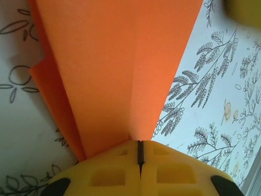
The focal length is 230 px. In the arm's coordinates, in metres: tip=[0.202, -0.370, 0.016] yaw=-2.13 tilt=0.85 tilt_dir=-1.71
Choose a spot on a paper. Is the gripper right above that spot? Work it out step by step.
Paper: pixel (116, 34)
Spot straight below the gripper: (132, 148)
Error right in the picture ≈ -0.012 m
Error up in the picture ≈ 0.048 m
Picture right, in the arm's axes = (cos(yaw), sin(yaw)) = (cos(-2.13), sin(-2.13)) = (-0.531, -0.848)
Picture up, in the arm's axes = (-sin(yaw), cos(yaw)) = (0.848, -0.531)
Move = error right × picture right + error up × picture up = -0.012 × (-0.531, -0.848) + 0.048 × (0.848, -0.531) = (0.047, -0.015) m
Target = tip + move = (0.202, -0.370) + (0.047, -0.015) = (0.249, -0.385) m
Length of the move = √(0.047² + (-0.015)²) = 0.049 m
Lined up (within 0.02 m)? 0.049 ≥ 0.02, so no
